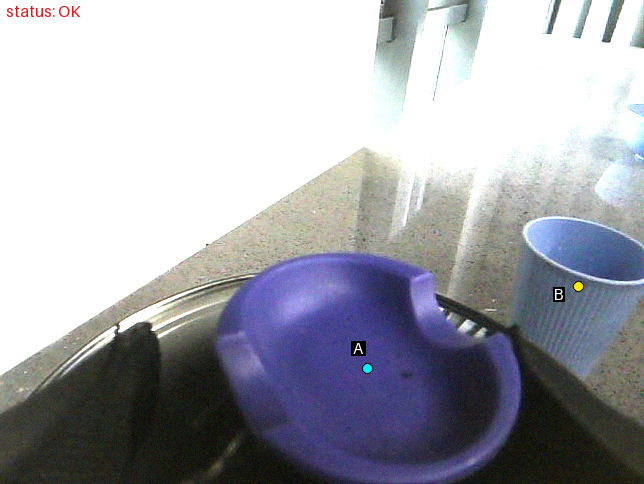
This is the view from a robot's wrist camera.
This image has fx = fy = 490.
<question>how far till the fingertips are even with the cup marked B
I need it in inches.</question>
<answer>7.2 inches</answer>
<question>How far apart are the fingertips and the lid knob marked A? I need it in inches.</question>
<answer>0.4 inches</answer>
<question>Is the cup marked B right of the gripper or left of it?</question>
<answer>right</answer>
